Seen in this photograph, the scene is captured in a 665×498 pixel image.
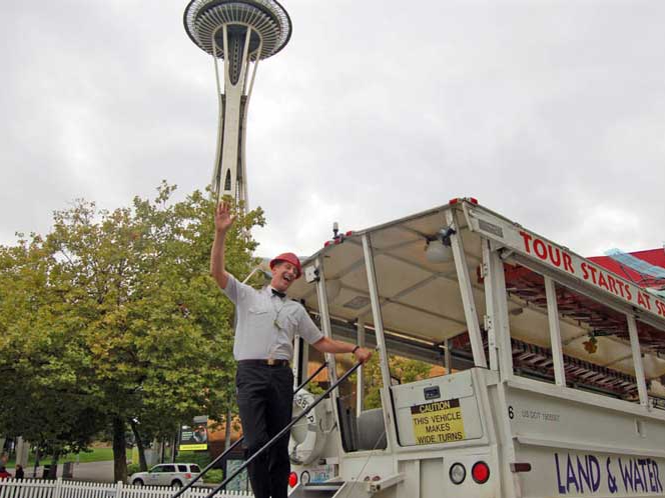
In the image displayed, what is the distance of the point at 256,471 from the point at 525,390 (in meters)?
1.94

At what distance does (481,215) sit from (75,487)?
12.9 m

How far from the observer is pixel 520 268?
5037 mm

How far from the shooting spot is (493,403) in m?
4.09

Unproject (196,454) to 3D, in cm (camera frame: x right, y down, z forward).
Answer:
(-954, 1449, 4279)

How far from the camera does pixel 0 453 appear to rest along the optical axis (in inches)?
1370

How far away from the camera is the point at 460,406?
419 cm

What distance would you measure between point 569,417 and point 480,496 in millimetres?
1062

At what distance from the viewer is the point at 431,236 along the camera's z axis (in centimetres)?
508

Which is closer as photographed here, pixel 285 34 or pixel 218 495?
pixel 218 495

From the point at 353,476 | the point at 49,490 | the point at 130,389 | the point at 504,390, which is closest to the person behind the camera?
the point at 504,390

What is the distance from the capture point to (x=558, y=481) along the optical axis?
426 cm

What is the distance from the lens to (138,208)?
64.5 ft

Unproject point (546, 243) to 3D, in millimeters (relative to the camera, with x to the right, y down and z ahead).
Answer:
(1722, -44, 4851)

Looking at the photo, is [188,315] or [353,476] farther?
[188,315]

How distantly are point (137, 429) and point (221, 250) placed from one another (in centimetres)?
2009

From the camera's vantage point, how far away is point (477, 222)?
435 cm

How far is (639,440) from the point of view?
5.23 meters

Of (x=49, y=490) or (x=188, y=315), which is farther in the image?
(x=188, y=315)

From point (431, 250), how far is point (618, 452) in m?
2.21

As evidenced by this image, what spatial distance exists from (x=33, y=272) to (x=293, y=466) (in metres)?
14.7

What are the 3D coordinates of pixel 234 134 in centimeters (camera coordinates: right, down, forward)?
(-748, -878, 4654)

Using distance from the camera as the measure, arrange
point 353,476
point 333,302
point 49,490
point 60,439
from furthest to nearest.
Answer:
1. point 60,439
2. point 49,490
3. point 333,302
4. point 353,476
